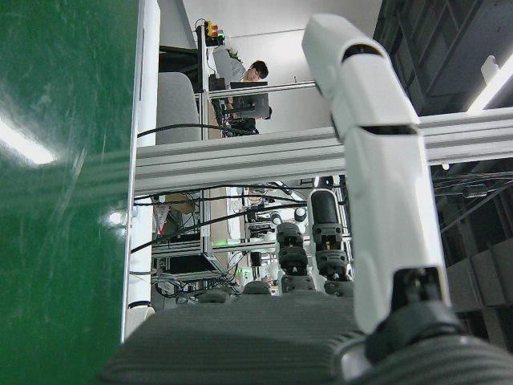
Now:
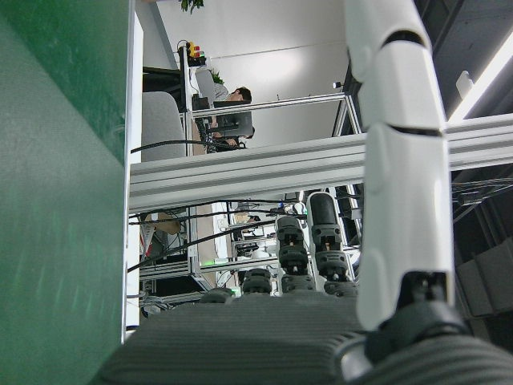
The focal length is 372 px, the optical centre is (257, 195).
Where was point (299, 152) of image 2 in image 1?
[305, 140]
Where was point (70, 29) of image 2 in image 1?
[80, 19]
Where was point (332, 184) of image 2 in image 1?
[336, 172]
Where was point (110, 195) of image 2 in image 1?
[117, 179]
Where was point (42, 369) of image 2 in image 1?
[50, 337]
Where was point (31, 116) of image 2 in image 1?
[41, 106]
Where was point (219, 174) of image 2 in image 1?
[225, 159]
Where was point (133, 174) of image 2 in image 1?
[143, 157]
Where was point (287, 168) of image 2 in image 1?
[292, 155]
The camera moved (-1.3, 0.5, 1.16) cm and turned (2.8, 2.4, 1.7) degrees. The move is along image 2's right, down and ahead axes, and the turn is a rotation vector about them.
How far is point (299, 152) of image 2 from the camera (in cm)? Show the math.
In image 1: (305, 140)
Lens distortion: small
With the camera's turn undone = (305, 140) rotated by (-2.8, -2.4, -1.7) degrees = (288, 158)
Disparity in x = 288 - 299 = -11 px
Pixels from centre = 288 - 257 = 31 px
Depth = (focal length * move right - pixels from centre * move ahead) / disparity = (372 * (-1.3) - 31 * 1.16) / (-11) = (-483.6 - 35.96) / (-11) = -519.56 / (-11) = 47.2 cm
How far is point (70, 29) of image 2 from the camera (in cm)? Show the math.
In image 1: (80, 19)
Lens distortion: small
With the camera's turn undone = (80, 19) rotated by (-2.8, -2.4, -1.7) degrees = (60, 43)
Disparity in y = 43 - 29 = 14 px
Pixels from centre = 43 - 195 = -152 px
Depth = (focal length * move down - pixels from centre * move ahead) / disparity = (372 * 0.5 - (-152) * 1.16) / 14 = (186 - (-176.32)) / 14 = 362.32 / 14 = 25.9 cm
